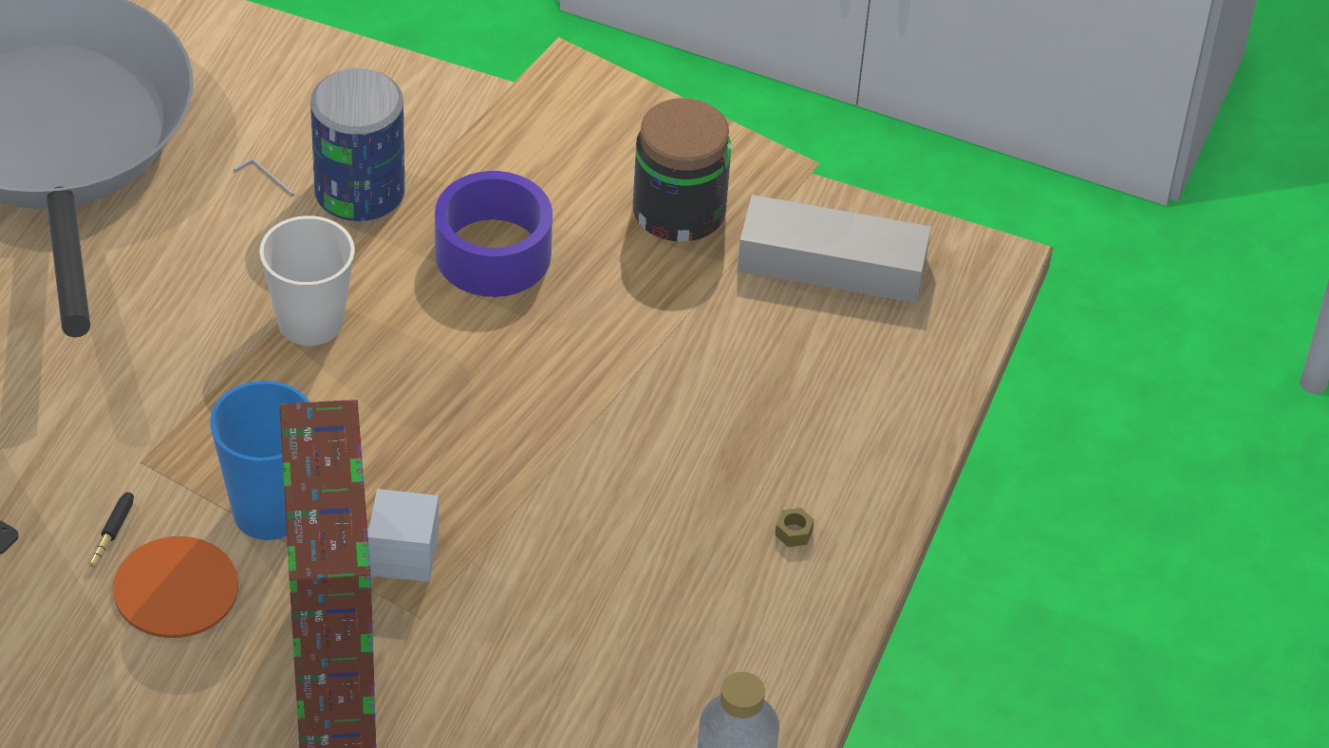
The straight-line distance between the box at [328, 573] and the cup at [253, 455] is one foot.
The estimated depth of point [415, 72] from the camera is ten feet.
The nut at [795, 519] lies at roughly nine feet from the camera.
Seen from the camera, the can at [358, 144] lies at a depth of nine feet.
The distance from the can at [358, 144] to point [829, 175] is four feet.
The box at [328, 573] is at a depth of eight feet.
